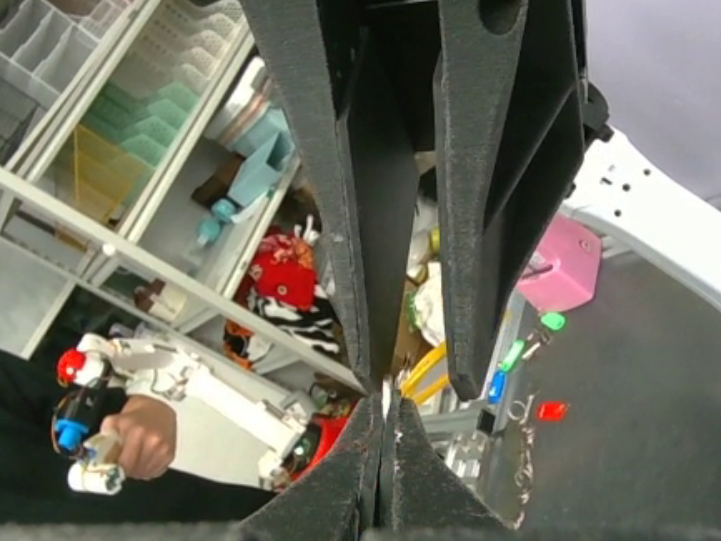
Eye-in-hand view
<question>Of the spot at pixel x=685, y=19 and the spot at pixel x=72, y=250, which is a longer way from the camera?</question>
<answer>spot at pixel x=72, y=250</answer>
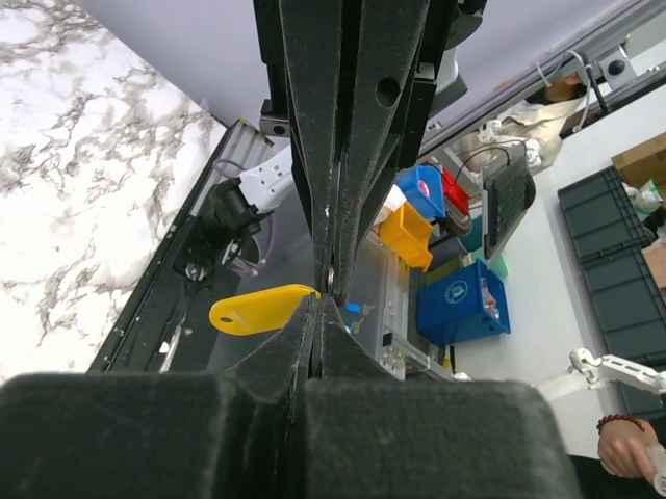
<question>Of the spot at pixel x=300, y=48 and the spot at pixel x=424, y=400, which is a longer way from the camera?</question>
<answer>spot at pixel x=300, y=48</answer>
